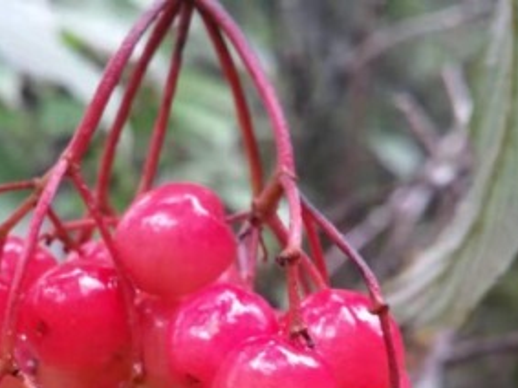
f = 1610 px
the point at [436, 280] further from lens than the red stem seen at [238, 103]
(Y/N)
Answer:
Y
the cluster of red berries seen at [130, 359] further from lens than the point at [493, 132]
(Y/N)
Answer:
N
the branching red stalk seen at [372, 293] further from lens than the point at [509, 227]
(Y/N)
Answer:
N
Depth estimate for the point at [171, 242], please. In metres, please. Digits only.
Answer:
0.111
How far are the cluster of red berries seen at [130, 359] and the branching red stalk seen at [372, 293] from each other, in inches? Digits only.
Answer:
0.7
